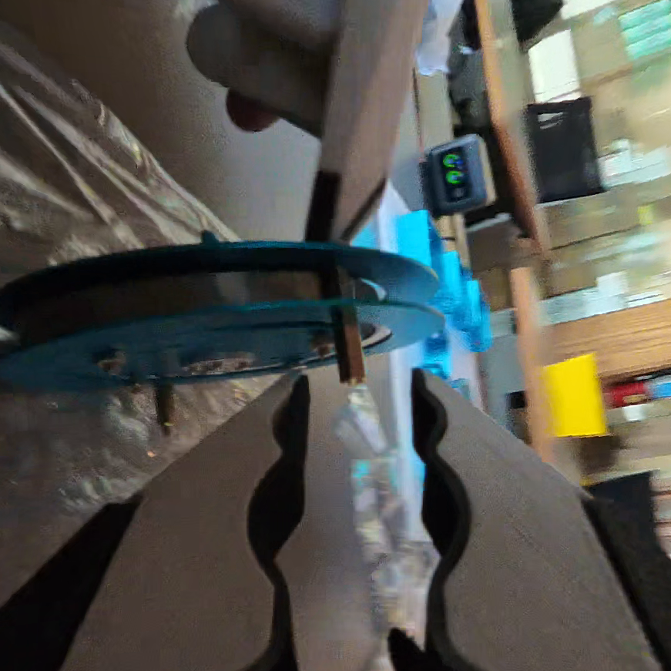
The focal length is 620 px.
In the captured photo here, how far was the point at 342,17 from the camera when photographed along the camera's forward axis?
142 mm

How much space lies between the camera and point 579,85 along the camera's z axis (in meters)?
4.925

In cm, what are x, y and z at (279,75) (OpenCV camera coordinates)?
(-1.4, -6.4, 17.5)

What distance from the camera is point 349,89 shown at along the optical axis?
0.450 ft

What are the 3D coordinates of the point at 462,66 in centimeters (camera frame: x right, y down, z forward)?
(35.3, -70.4, 182.1)

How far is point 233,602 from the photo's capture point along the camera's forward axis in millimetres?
73

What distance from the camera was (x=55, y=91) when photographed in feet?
0.770

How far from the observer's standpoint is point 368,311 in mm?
141

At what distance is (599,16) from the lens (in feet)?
16.381

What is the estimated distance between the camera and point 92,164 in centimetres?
24.1

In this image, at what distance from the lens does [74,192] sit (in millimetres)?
228
